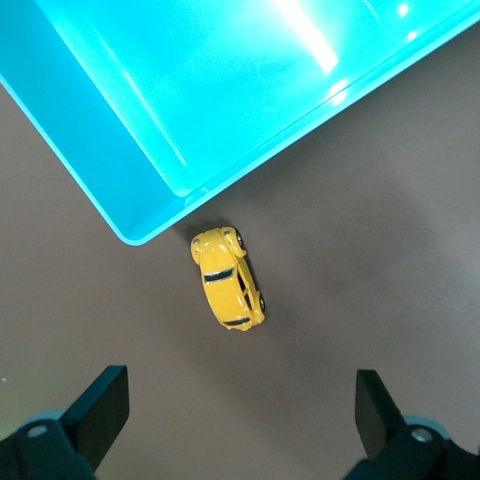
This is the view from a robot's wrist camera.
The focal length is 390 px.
In camera terms, the target is the yellow beetle car at pixel (228,279): what left/right, up/down and forward/back move should the teal bin at pixel (245,91) make to get there?
Options: 1.7cm left, 16.3cm up and 2.7cm forward | 1.7cm left, 16.3cm down and 2.7cm forward
Answer:
1.7cm left, 16.3cm down and 2.7cm forward
if the fingers only open to 2cm, is the yellow beetle car too wide for them?
Options: No | Yes
Answer:
Yes
